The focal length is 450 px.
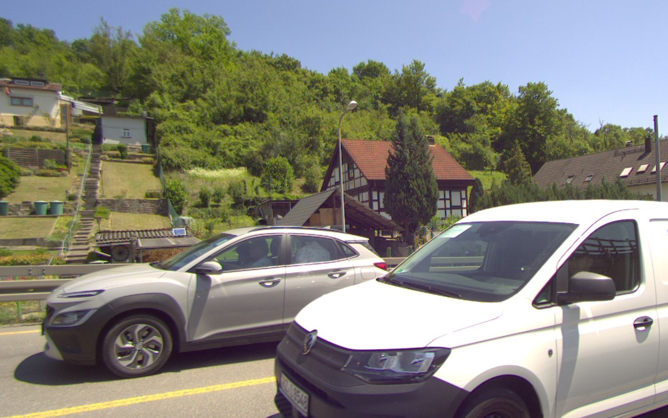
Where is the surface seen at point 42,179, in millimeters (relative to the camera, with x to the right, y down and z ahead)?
(-22922, -2182, 38769)

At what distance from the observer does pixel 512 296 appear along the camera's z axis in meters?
3.20

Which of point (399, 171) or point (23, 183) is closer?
point (399, 171)

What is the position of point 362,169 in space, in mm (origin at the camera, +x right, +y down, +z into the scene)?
(2268, -2916, 35276)

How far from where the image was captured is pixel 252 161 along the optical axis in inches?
2008

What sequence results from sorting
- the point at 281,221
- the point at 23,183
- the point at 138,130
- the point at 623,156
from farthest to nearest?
the point at 138,130, the point at 623,156, the point at 23,183, the point at 281,221

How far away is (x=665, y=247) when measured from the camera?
11.2ft

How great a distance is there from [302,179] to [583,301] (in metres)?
48.1

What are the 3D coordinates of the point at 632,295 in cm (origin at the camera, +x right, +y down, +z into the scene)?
(218, 61, 310)

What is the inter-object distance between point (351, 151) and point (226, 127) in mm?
23087

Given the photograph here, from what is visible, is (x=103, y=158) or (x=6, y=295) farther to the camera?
(x=103, y=158)

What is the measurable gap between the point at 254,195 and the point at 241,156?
1320cm

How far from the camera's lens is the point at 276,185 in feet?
148

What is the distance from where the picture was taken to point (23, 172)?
40.2 m

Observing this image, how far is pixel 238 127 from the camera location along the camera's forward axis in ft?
176

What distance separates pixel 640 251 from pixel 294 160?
4970 centimetres

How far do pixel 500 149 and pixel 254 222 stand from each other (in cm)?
4965

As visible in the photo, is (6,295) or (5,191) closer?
(6,295)

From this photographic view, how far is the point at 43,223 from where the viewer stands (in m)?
29.1

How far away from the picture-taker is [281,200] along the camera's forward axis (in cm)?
3507

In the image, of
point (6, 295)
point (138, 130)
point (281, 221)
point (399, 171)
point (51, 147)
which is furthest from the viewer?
point (138, 130)

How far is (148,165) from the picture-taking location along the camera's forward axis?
47868mm

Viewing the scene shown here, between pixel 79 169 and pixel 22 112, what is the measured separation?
705 inches
